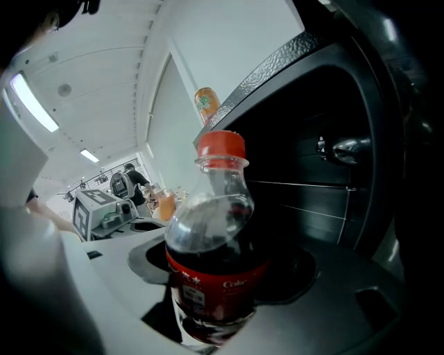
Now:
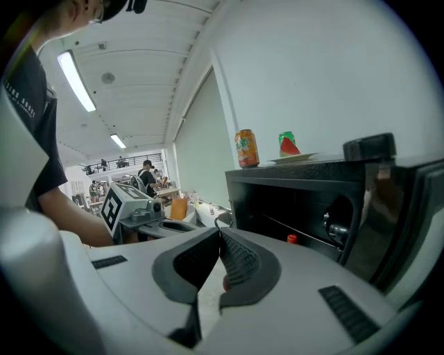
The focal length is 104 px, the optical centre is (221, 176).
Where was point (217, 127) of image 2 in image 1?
[186, 113]
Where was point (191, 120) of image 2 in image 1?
[158, 114]
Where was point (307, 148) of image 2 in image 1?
hidden
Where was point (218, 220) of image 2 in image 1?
hidden
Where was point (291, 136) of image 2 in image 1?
hidden
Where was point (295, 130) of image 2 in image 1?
hidden
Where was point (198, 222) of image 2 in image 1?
hidden
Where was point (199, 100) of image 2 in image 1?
[163, 91]
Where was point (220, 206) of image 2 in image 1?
hidden
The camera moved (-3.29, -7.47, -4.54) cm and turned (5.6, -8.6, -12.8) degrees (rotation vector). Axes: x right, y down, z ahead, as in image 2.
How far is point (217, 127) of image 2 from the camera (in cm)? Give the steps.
In image 1: (186, 113)
Lens distortion: too large to triangulate
Depth by eye ≈ 129.4 cm
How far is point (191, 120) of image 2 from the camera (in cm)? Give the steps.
In image 1: (158, 114)
Lens distortion: too large to triangulate
Depth by eye ≈ 194.8 cm
